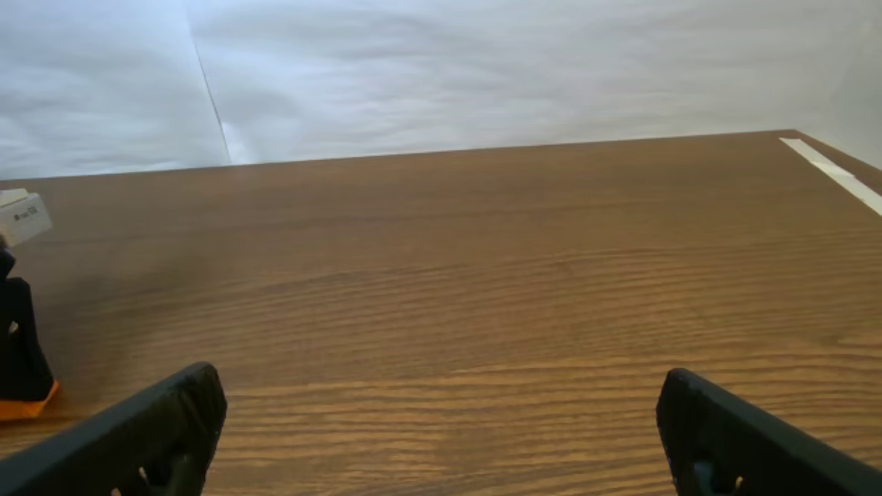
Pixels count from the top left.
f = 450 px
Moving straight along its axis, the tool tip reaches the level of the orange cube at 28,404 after 13cm.
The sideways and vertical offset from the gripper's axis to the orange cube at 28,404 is 26cm left and 14cm down.
